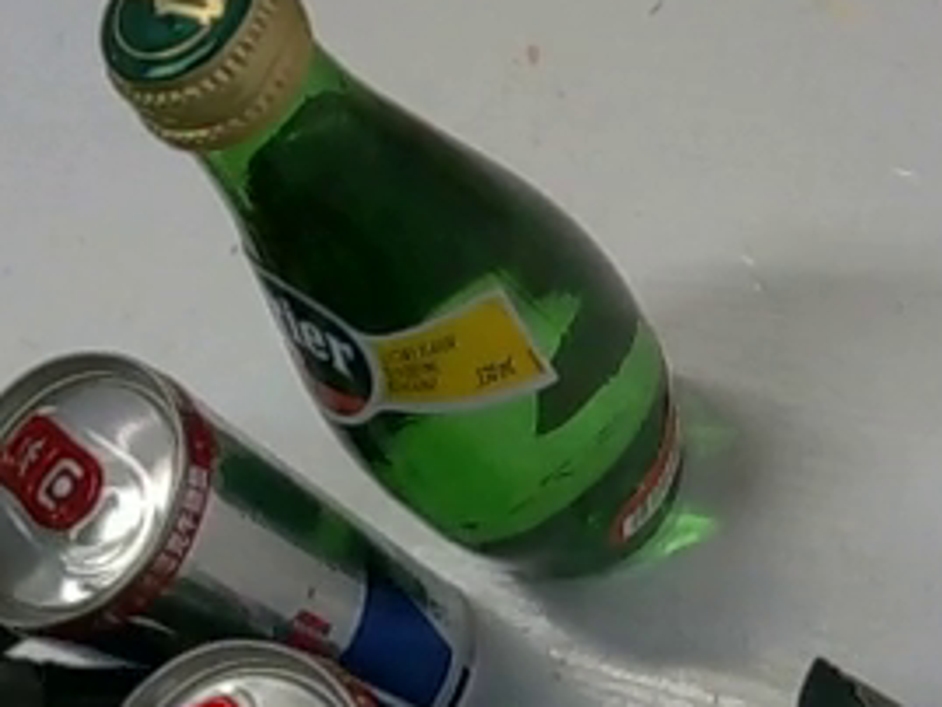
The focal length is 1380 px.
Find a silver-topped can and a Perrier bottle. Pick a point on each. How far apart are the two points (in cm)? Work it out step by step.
Silver-topped can: at (120, 523), depth ≈ 23.3 cm
Perrier bottle: at (471, 341), depth ≈ 23.9 cm
Difference across the image ≈ 6.7 cm
Depth difference = 23.9 - 23.3 = 0.6 cm
Straight-line distance = √(difference across the image² + depth difference²) = √(6.7² + 0.6²) = 6.7 cm
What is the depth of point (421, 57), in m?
0.413
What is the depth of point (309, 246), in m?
0.220
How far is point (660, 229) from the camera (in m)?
0.363
